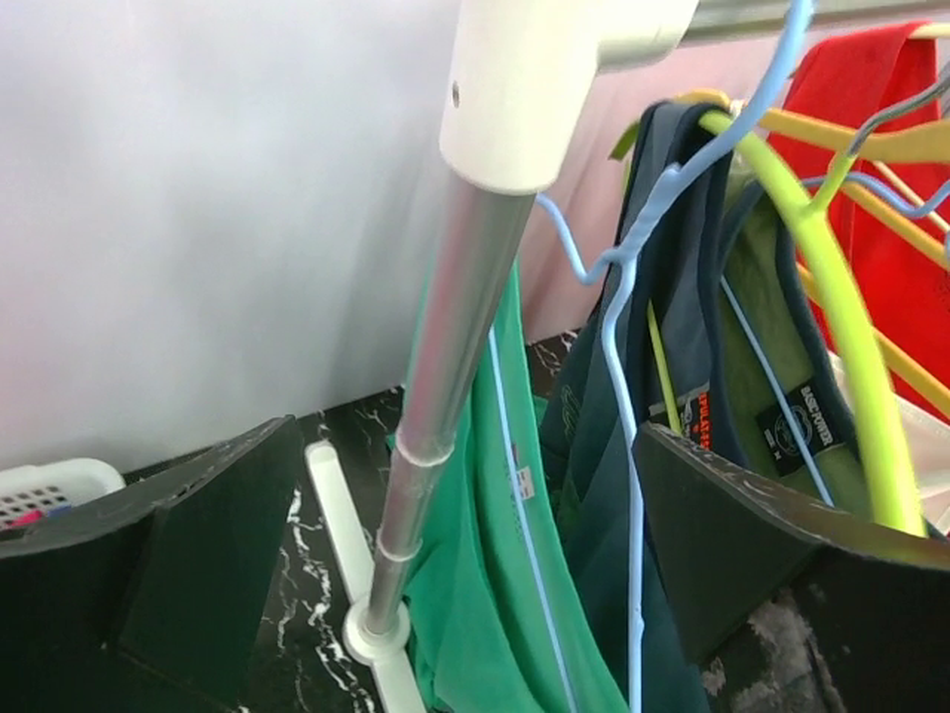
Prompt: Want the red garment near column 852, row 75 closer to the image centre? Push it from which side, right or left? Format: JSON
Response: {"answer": "right"}

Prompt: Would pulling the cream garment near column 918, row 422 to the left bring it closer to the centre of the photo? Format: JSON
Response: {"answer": "yes"}

